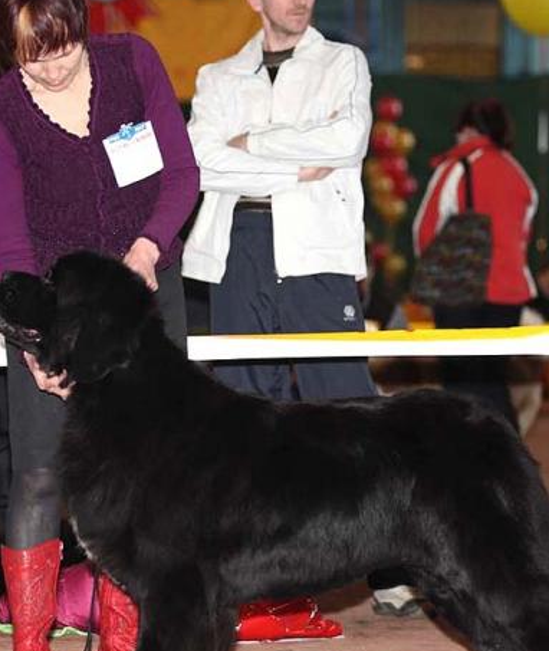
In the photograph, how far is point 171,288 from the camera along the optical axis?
7.60 m

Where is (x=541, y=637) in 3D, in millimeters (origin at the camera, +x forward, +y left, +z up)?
(7267, -655, -766)

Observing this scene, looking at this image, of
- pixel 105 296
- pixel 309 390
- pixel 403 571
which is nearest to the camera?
pixel 105 296

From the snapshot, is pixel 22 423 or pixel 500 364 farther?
pixel 500 364

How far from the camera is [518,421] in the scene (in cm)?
1662

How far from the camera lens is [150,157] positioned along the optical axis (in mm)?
7390

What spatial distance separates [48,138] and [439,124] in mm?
24794

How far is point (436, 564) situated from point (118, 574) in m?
0.83

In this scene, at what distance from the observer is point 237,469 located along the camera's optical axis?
7.12m

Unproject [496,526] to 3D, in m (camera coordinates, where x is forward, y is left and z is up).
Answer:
(7.28, -0.55, -0.49)

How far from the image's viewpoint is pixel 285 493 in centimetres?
714

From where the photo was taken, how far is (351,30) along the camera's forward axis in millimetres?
39003

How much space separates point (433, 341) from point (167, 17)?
47.6 ft

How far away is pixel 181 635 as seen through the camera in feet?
23.0

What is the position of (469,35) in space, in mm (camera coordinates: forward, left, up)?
(47716, -3136, 4674)

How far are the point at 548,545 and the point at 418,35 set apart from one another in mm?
40609

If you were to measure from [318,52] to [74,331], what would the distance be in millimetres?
3168

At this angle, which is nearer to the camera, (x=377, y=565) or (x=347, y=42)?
(x=377, y=565)

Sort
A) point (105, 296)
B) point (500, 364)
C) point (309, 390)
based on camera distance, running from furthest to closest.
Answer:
1. point (500, 364)
2. point (309, 390)
3. point (105, 296)

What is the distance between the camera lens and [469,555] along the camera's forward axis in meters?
7.29

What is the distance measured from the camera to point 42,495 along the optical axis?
24.6 feet

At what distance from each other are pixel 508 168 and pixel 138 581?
27.5 feet

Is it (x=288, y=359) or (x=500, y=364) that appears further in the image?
(x=500, y=364)
